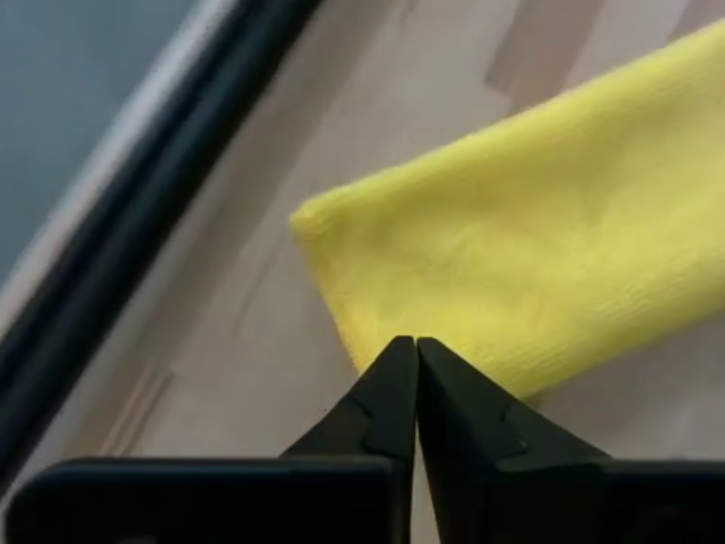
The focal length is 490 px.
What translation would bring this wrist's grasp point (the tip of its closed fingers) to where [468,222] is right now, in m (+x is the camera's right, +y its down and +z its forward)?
(0.018, -0.035, 0.038)

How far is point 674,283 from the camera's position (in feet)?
0.435

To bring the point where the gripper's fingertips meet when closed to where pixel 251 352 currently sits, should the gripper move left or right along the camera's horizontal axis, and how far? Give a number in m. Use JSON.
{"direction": "left", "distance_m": 0.050}

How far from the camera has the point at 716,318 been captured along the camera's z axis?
0.506 ft

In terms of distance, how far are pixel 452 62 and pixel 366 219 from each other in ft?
0.246

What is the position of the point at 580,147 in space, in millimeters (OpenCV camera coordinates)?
(66, -38, 145)

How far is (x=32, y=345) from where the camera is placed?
0.154 meters

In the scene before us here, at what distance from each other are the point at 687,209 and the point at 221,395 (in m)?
0.154

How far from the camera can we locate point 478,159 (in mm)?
146

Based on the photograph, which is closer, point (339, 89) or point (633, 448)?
point (633, 448)

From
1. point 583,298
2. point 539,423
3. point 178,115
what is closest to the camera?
point 539,423

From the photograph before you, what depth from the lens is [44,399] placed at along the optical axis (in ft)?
0.513

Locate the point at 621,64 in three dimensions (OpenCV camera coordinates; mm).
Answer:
(94, -75, 173)

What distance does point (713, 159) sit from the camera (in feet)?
0.468

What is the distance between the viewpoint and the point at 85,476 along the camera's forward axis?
3.4 centimetres

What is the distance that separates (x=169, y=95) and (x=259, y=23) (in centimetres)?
4.0

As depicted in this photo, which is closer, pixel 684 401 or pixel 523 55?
pixel 684 401

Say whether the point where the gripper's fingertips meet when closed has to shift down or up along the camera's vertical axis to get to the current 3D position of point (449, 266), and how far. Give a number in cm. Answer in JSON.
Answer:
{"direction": "up", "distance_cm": 2.2}

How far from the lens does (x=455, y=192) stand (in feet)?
0.480

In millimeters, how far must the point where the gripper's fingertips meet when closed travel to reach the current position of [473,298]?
40

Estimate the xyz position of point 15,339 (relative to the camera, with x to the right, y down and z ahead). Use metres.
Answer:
(-0.108, 0.021, 0.154)

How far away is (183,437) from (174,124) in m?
0.103

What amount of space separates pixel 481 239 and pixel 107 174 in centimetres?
12.4

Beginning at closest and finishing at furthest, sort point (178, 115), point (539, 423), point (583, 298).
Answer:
1. point (539, 423)
2. point (583, 298)
3. point (178, 115)

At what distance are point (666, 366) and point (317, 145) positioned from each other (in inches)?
5.43

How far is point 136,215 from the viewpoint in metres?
0.163
